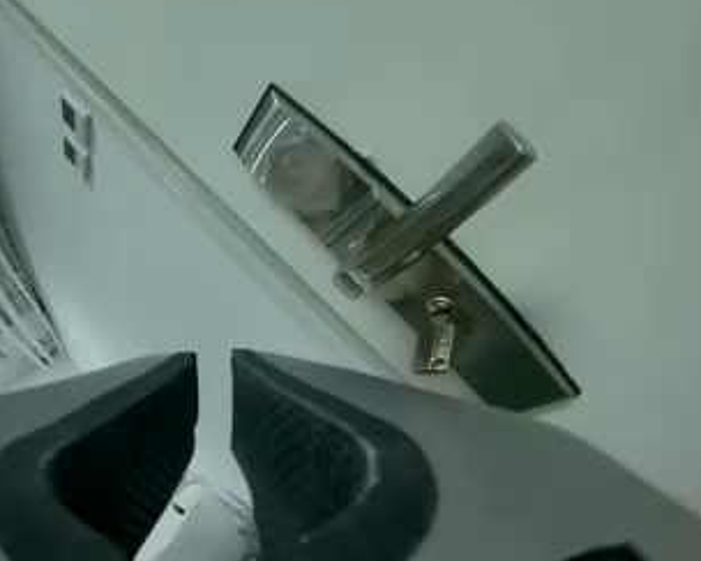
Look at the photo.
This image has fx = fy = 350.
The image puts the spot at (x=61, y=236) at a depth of 894 mm.
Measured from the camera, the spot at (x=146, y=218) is 572 mm away.
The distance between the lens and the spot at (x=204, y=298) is 654 mm.
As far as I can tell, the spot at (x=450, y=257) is 287 mm from the camera.
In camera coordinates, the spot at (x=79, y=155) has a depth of 547 mm.
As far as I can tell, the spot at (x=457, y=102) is 218 mm from the camera.
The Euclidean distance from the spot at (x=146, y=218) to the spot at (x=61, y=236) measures 653 mm.
